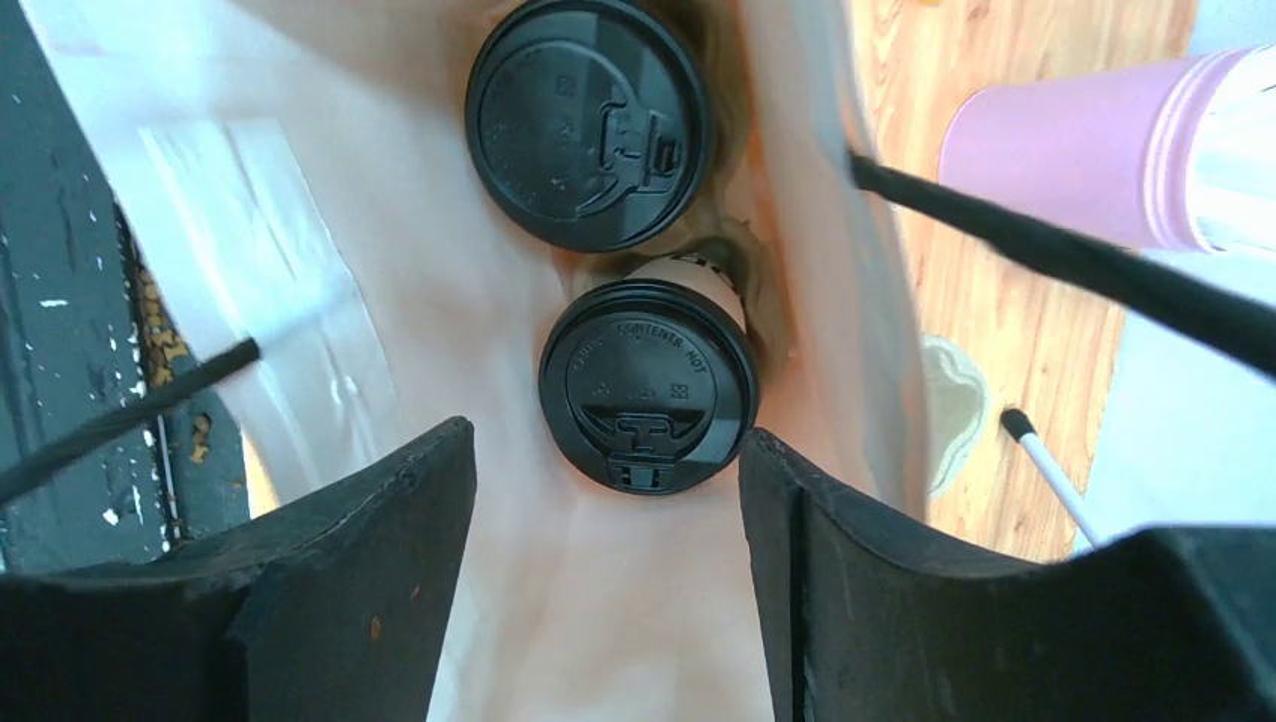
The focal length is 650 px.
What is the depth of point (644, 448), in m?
0.23
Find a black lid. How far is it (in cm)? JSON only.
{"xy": [587, 97], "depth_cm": 19.6}
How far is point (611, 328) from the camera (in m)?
0.22
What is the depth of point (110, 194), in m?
0.28
